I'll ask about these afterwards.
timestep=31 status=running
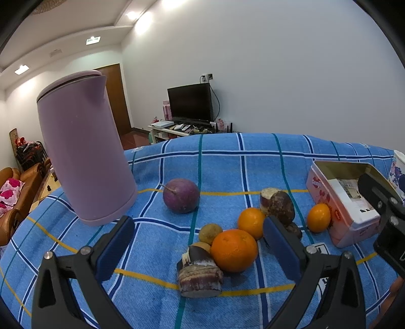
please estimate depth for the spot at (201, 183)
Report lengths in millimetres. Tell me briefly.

Depth: 267 millimeters.

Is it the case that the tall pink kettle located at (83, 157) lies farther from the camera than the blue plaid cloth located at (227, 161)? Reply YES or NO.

NO.

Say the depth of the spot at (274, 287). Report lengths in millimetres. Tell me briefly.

Depth: 108 millimeters.

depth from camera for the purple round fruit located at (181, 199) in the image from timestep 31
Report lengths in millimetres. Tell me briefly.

Maybe 198 millimeters.

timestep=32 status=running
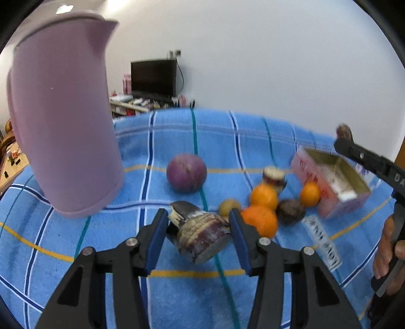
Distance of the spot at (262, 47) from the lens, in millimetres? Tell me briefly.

I'd estimate 887 millimeters.

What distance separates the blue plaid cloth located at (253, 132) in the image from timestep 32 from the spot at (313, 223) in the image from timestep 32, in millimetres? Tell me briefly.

Just about 201 millimeters.

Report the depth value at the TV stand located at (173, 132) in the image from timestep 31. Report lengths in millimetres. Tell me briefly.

Looks like 1797 millimeters.

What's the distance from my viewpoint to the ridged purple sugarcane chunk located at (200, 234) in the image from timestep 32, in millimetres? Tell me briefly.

I'd estimate 94 millimeters.

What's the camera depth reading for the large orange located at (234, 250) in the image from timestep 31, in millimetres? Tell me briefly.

The depth is 126 millimeters.

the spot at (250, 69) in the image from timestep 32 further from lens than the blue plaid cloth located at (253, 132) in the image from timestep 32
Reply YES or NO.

YES.

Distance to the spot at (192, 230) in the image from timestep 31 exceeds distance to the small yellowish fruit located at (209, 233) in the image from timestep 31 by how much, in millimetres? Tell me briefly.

Roughly 28 millimeters farther from the camera.

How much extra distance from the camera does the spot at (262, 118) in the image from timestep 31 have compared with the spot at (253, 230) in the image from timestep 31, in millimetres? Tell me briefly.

About 1147 millimeters further away.

